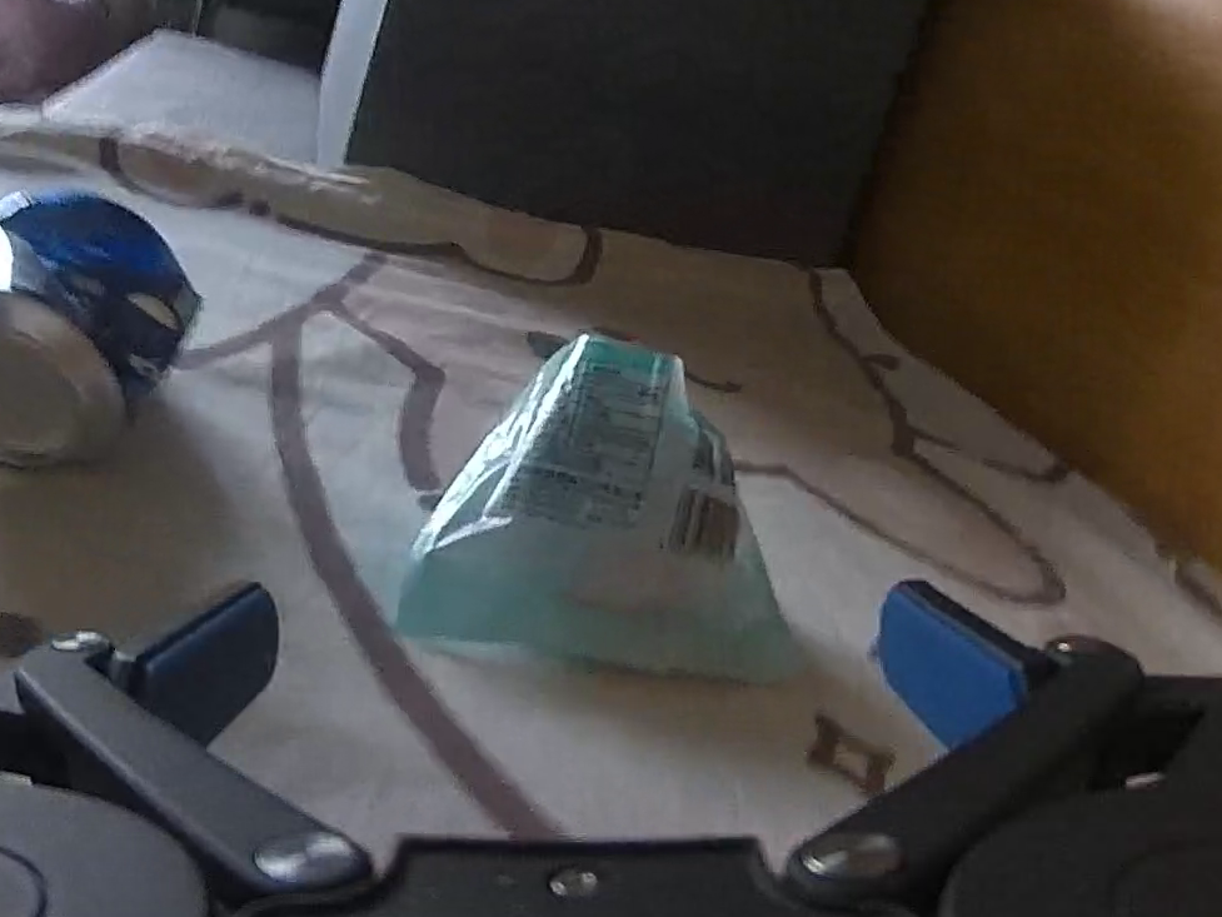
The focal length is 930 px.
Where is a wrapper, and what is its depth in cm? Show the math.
Location: (605, 531)
Opposite edges: (593, 663), (633, 343)
Apparent size = √((633 - 593)² + (663 - 343)²) = 322 px
Physical size ≈ 8.7 cm
Depth = focal length · physical size / apparent size = 930 · 8.7 / 322 = 25.1 cm
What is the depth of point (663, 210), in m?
0.58
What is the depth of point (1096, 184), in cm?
45.2
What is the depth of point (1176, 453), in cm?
38.4
